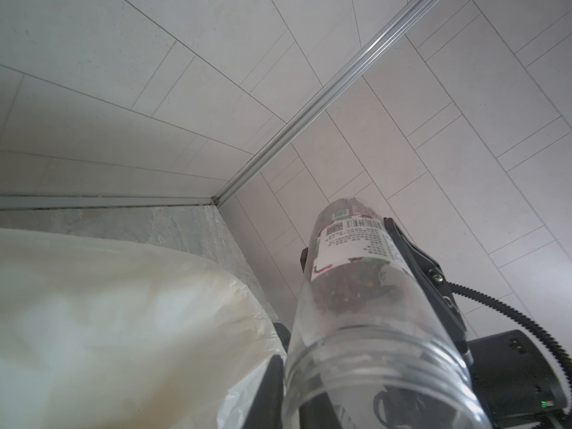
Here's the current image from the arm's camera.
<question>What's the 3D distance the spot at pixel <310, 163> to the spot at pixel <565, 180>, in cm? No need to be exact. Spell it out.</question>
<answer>Fifty-six centimetres</answer>
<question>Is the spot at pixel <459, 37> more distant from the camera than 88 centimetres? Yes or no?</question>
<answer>No</answer>
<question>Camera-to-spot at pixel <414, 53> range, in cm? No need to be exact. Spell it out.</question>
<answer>Fifty-eight centimetres</answer>
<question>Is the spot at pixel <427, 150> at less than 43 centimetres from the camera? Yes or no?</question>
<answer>No</answer>
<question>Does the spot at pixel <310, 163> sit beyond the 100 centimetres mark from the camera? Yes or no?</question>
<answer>No</answer>
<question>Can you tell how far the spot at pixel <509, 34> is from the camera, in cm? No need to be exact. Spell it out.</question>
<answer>Fifty-one centimetres</answer>
